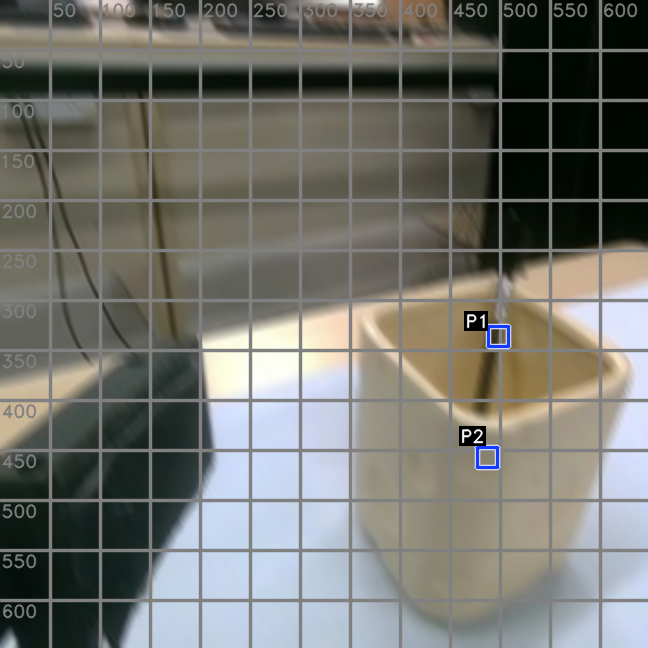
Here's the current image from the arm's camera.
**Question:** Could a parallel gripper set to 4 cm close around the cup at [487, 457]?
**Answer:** no

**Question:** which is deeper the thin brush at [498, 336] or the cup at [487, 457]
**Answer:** the thin brush

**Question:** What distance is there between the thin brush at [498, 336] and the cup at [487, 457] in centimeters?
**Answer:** 7.8 cm

